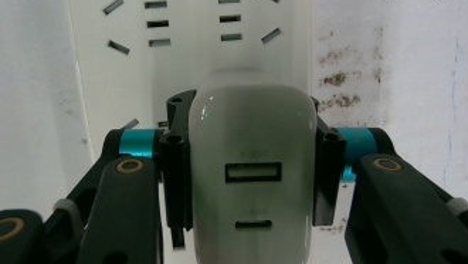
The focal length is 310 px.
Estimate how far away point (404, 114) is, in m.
0.151
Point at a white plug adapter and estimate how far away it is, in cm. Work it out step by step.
Location: (253, 114)
Edges: (192, 176), (312, 176)
Size in pixels = 312 - 192 = 120 px
Physical size ~ 3.2 cm
Depth = focal length * physical size / size in pixels = 310 * 3.2 / 120 = 8.3 cm
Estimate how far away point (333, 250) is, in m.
0.164
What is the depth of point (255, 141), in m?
0.080
